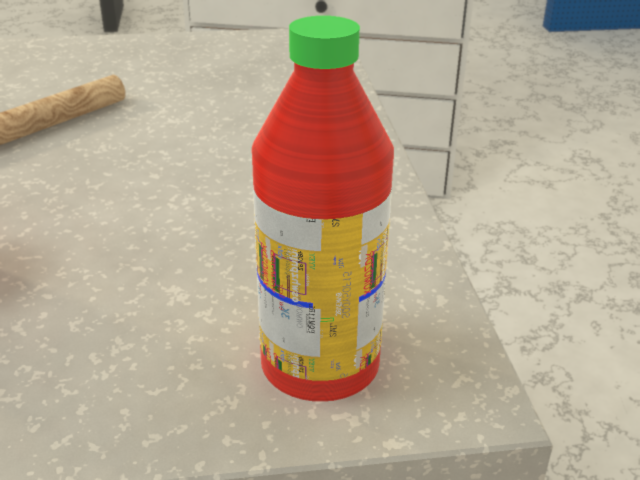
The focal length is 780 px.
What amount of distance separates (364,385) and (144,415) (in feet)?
0.376

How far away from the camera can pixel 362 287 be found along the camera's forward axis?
1.219 ft

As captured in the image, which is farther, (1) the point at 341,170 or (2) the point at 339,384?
(2) the point at 339,384

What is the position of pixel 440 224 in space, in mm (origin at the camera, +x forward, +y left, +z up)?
(550, -85, 11)

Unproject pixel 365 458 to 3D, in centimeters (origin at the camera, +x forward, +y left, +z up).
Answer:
(37.4, -2.2, -10.5)

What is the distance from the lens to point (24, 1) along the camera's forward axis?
3.323 m

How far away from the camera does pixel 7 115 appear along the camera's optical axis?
2.091 feet

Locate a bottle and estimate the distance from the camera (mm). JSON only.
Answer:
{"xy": [322, 220], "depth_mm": 343}

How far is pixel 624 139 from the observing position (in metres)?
2.260

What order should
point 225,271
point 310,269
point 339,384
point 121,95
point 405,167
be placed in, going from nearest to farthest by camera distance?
1. point 310,269
2. point 339,384
3. point 225,271
4. point 405,167
5. point 121,95

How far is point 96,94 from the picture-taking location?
2.260 feet

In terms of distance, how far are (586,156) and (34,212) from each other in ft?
6.166

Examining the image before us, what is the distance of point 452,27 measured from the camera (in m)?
1.715

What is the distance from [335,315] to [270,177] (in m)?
0.077

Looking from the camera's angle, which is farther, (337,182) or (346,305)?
(346,305)

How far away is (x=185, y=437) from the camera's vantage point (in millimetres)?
384

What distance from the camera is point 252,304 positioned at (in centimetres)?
47.2

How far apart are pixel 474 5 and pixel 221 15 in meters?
1.849
